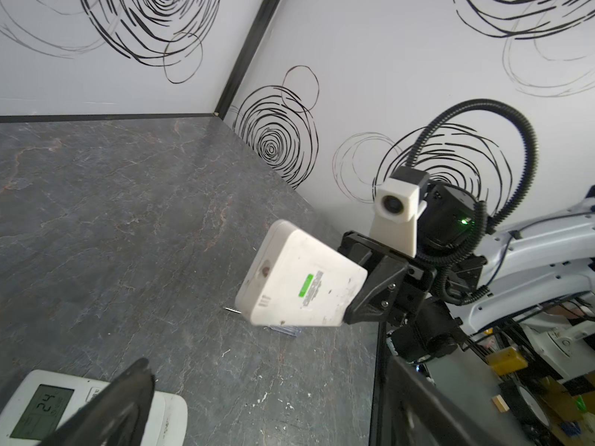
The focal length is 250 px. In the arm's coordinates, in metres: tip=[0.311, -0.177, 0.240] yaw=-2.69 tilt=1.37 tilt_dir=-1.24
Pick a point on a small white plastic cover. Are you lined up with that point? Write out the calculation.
Small white plastic cover: at (302, 284)
Where the gripper would land if lowered vertically: below the picture
Error right in the picture ≈ 0.029 m
Error up in the picture ≈ 0.056 m
Picture right, in the arm's axes = (cos(yaw), sin(yaw)) = (cos(-2.69), sin(-2.69)) = (-0.900, -0.436)
Picture up, in the arm's axes = (-sin(yaw), cos(yaw)) = (0.436, -0.900)
Move = error right × picture right + error up × picture up = 0.029 × (-0.900, -0.436) + 0.056 × (0.436, -0.900) = (-0.002, -0.063) m
Goal = tip + move = (0.311, -0.177) + (-0.002, -0.063) = (0.309, -0.240) m
Distance to move = √((-0.002)² + (-0.063)²) = 0.063 m
Lined up (within 0.02 m)? 0.063 ≥ 0.02, so no
